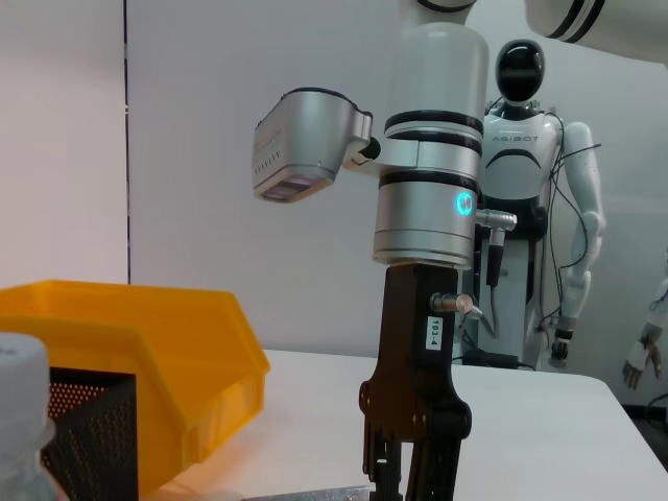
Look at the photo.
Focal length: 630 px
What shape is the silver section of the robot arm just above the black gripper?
A cylinder
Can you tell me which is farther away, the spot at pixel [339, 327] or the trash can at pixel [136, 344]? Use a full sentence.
Between the spot at pixel [339, 327] and the trash can at pixel [136, 344], the one lying at greater depth is the spot at pixel [339, 327].
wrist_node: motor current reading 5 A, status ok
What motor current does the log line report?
The log line reports a motor current of 5 A.
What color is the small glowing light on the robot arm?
Bright blue
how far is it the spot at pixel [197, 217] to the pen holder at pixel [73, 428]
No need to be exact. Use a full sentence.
From the spot at pixel [197, 217] to the pen holder at pixel [73, 428] it is 56cm.
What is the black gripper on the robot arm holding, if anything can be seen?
The gripper's fingertips are cut off by the bottom of the photo, so it can't be seen whether it is holding anything.
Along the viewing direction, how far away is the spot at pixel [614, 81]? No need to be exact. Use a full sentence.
The spot at pixel [614, 81] lies at roughly 249cm from the camera.
